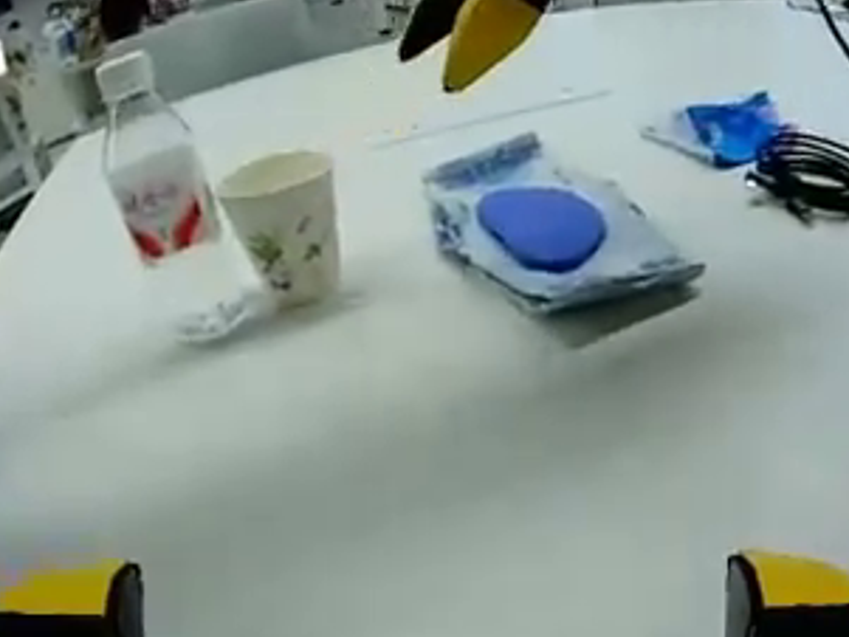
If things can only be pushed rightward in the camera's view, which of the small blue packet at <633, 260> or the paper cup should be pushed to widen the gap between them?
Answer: the small blue packet
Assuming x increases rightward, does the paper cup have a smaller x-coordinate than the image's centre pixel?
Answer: yes
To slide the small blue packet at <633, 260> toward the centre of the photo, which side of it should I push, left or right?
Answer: right
